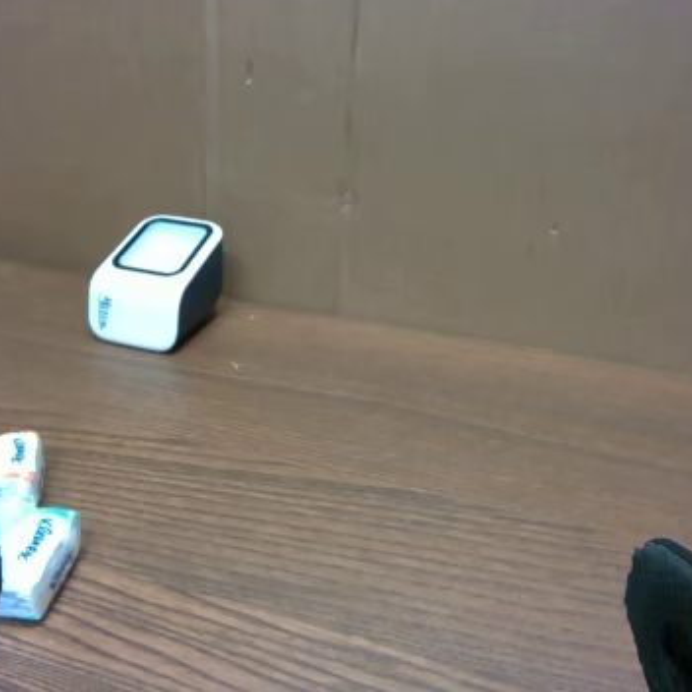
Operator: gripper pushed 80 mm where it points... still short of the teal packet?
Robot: Yes.
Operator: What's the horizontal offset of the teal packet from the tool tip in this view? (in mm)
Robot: 146 mm to the left.
